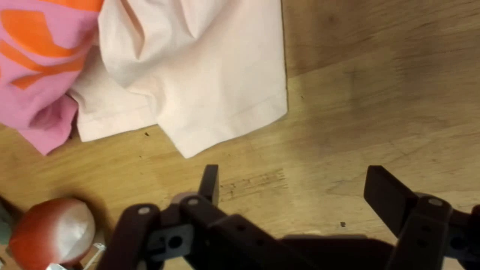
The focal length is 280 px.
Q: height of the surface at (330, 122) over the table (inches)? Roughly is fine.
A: It's 0 inches up.
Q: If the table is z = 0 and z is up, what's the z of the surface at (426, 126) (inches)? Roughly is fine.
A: Its height is 0 inches.
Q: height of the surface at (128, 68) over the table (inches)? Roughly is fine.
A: It's 3 inches up.
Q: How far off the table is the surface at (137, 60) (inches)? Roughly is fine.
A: Its height is 3 inches.
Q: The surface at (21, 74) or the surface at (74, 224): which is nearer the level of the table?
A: The surface at (74, 224) is lower.
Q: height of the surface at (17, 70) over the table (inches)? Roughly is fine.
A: Its height is 3 inches.
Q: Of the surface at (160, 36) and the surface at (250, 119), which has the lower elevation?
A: The surface at (250, 119) is lower.
